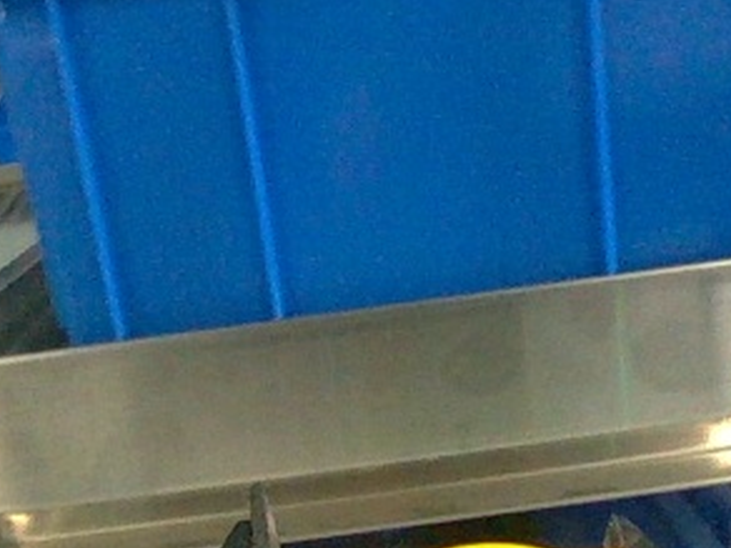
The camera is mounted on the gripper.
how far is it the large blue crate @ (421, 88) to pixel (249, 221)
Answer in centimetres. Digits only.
8.4
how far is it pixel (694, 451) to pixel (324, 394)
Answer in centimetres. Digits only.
16.4
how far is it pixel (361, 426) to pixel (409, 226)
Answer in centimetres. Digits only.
8.5
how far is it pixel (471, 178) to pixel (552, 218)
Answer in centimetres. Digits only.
3.6
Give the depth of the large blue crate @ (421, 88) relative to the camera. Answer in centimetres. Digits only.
38.6
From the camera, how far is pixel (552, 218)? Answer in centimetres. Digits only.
40.2
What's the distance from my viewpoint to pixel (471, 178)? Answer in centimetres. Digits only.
39.6
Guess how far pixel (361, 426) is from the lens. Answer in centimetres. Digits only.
41.4
